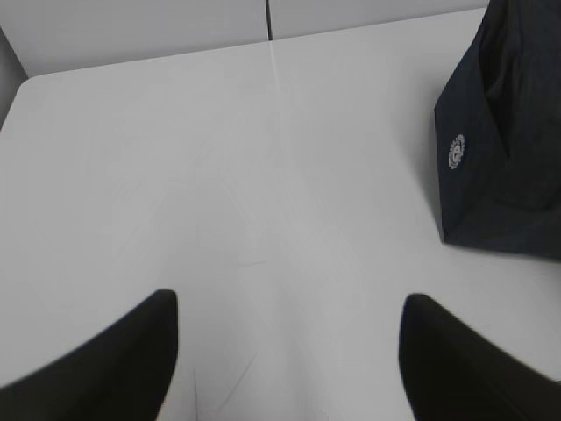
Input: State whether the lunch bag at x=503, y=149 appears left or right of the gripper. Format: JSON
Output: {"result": "right"}
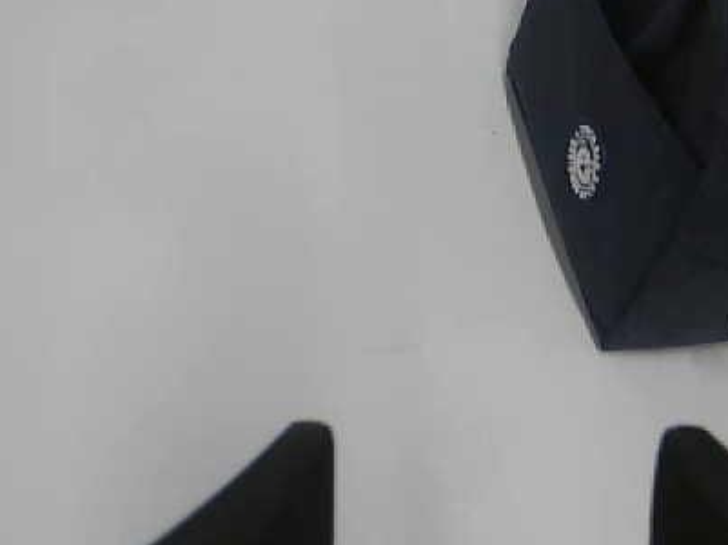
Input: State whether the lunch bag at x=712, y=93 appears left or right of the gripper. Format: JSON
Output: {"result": "right"}
